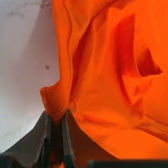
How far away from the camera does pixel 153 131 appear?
13.20 inches

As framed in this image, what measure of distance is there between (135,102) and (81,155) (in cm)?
23.1

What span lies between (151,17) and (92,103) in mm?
146

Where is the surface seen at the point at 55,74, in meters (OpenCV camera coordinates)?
(-0.033, -0.010, 0.251)

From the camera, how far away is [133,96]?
0.29 meters

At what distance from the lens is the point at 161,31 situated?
329mm

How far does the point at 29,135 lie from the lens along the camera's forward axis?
0.10m

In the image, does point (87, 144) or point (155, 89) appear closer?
point (87, 144)

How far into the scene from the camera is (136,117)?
304 mm

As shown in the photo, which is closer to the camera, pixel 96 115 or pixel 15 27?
pixel 15 27

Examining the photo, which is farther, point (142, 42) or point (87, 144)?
point (142, 42)

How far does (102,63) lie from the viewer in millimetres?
260

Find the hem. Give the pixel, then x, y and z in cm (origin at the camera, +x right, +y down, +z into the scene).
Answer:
(57,99), at (-1.5, 0.9, 12.8)

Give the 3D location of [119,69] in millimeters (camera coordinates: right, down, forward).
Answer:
(43, -18, 280)

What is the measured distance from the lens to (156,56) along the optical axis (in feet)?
1.08

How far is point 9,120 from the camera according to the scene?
0.23 metres

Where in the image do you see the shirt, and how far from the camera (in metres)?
[147,52], 0.309 metres

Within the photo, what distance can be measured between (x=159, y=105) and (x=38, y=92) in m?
0.20

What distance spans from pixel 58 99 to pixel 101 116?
0.14 meters
